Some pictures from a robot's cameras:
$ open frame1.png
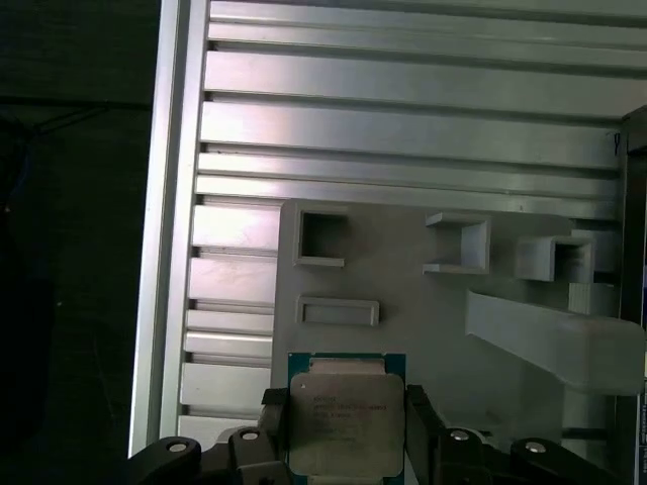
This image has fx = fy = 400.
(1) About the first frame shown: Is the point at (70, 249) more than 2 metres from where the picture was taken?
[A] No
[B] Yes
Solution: A
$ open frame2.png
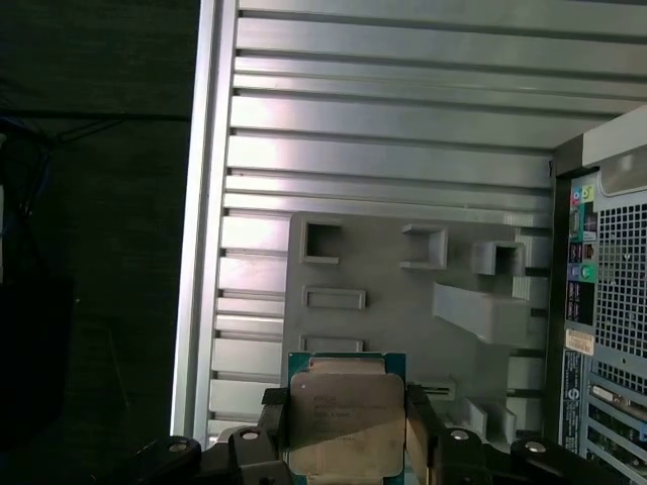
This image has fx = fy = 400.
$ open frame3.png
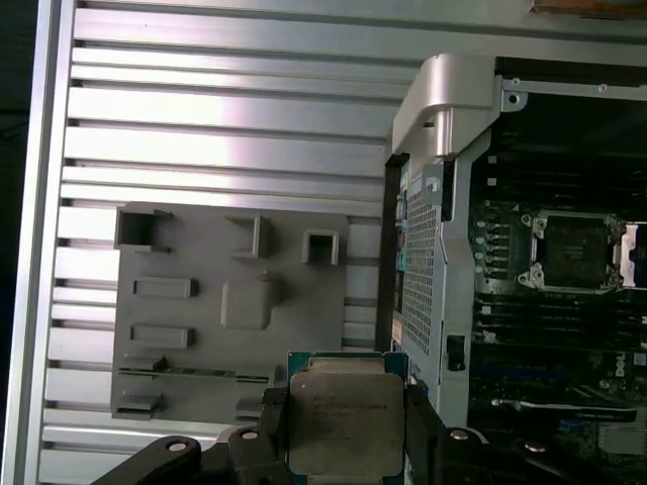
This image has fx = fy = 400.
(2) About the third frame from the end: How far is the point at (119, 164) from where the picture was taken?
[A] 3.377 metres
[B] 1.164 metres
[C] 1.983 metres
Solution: B
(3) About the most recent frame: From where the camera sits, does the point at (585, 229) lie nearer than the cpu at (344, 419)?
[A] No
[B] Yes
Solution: A
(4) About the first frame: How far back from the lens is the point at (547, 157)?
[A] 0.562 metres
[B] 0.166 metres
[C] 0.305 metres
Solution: C
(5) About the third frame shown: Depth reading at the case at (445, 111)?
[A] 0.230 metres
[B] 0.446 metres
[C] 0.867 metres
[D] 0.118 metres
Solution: A
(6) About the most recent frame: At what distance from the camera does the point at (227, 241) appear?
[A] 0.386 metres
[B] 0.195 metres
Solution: A
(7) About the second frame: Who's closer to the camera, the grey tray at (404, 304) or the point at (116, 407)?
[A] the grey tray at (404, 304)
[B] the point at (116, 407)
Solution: A
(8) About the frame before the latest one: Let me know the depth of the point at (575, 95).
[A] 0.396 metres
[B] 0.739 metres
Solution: A
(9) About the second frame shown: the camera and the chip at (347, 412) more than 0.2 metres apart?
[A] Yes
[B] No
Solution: B
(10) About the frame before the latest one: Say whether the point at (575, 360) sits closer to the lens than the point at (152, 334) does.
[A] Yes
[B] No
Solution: A
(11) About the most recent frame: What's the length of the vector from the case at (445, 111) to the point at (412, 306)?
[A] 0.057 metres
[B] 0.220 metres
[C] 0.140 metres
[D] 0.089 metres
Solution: C
